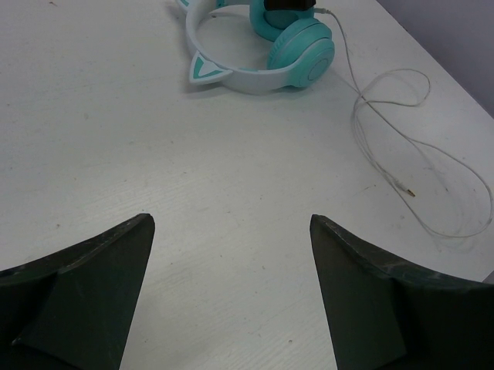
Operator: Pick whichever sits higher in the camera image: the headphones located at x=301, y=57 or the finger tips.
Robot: The headphones located at x=301, y=57
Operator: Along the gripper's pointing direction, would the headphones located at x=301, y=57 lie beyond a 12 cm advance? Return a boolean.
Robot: True
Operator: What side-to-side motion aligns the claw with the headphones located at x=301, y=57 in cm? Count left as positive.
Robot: -7.5
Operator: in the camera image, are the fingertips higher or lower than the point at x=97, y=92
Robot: Lower
